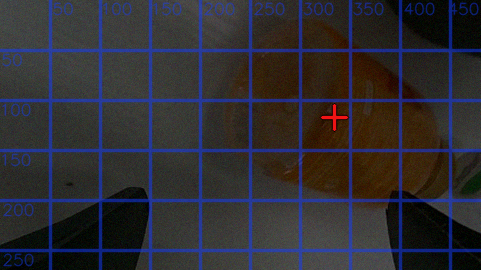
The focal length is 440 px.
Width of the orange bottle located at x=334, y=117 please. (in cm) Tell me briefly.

The orange bottle located at x=334, y=117: about 5.5 centimeters.

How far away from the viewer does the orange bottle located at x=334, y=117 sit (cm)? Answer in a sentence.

It's 14.4 centimeters away.

